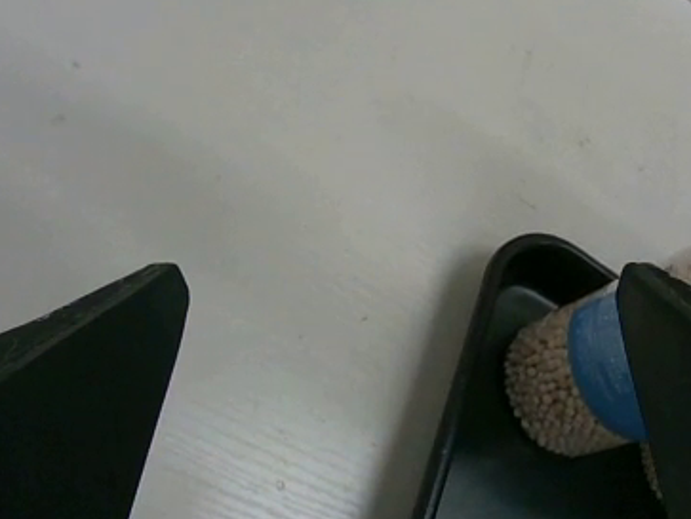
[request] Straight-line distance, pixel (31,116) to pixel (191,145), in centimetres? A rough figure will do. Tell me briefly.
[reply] Taking depth into account, pixel (31,116) and pixel (191,145) are 5 cm apart.
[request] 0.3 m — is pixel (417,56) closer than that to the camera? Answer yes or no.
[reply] No.
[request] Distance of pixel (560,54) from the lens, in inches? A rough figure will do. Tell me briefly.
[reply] Pixel (560,54) sits 16 in from the camera.
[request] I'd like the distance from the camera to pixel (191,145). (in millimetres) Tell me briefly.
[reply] Seen from the camera, pixel (191,145) lies at a depth of 283 mm.
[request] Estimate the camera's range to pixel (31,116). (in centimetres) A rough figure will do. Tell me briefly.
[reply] Relative to the camera, pixel (31,116) sits at a depth of 26 cm.
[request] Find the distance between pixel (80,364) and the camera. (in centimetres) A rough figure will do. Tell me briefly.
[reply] In camera coordinates, pixel (80,364) has a depth of 11 cm.
